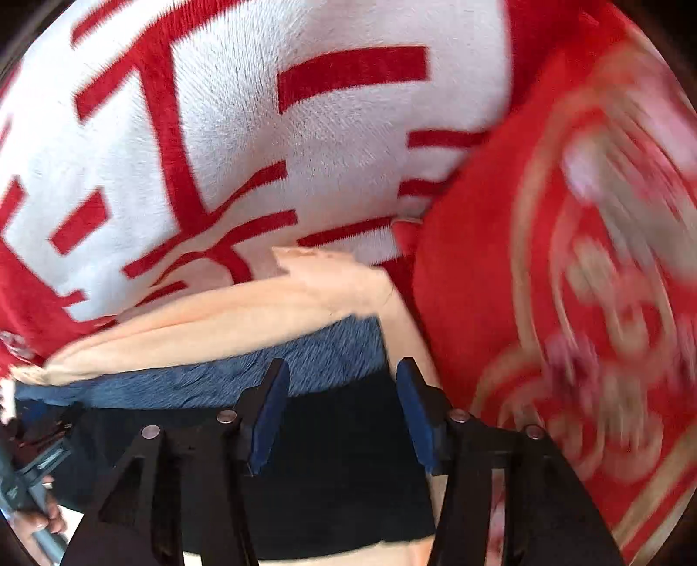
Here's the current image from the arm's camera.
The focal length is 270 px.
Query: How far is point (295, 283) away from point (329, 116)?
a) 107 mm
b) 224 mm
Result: a
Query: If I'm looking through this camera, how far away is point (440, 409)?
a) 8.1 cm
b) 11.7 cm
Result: a
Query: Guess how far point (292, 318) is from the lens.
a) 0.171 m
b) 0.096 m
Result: a
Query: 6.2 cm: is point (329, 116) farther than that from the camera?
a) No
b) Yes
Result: b
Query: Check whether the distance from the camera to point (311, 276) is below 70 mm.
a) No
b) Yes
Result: a
